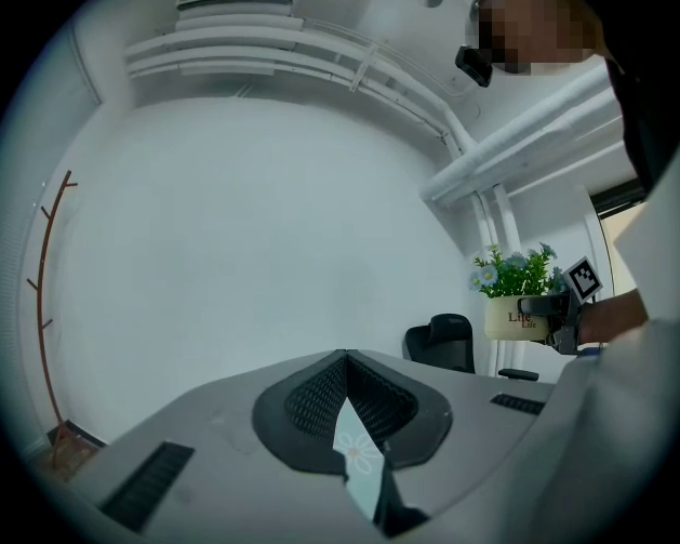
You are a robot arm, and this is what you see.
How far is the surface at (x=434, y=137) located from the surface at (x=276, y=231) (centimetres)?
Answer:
178.0 centimetres.
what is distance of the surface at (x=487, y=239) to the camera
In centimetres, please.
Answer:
95.6 centimetres.
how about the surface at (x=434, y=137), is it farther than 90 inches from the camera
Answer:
No.
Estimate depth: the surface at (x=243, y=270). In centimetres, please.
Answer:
64.1 centimetres.
